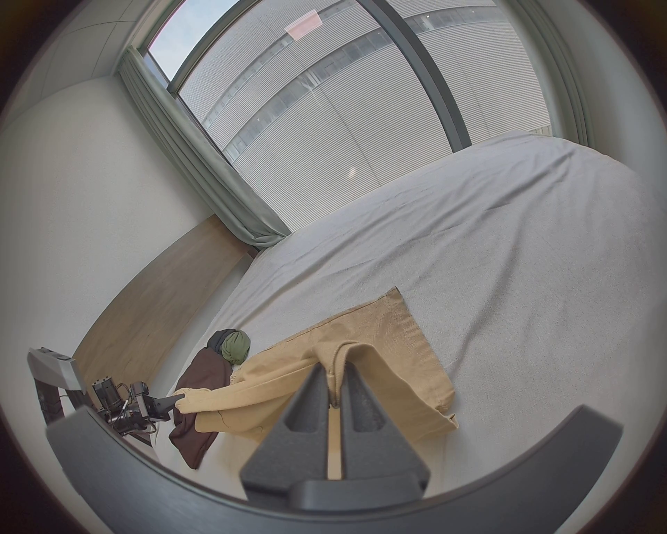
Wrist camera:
[request] I need to know which of point (297, 212) and point (390, 189) is farther from the camera.
[reply] point (297, 212)
[request] Point (173, 279) from point (469, 214), distance? A rough figure will do. Spell it out.
[reply] one hundred thirty-four centimetres
[request] how much behind point (445, 226) is point (317, 157)
A rough figure will do. Spell it out.
[reply] sixty-three centimetres
[request] Point (173, 279): more than 60 centimetres from the lens or not?
[reply] yes
[request] i need the depth for point (469, 214)
A rough figure will do. Spell it out.
[reply] thirty-seven centimetres
